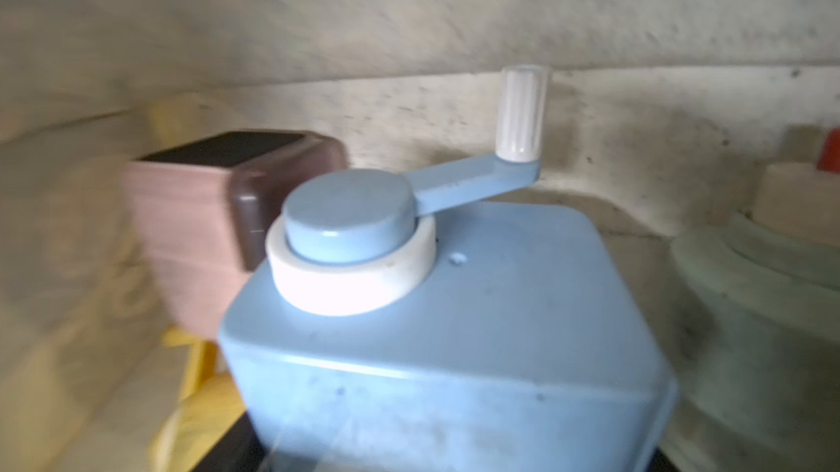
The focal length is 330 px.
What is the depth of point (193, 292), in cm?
13.7
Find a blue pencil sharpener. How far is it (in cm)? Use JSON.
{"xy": [439, 345], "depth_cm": 5.4}
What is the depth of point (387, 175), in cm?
7.5
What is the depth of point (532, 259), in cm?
7.1
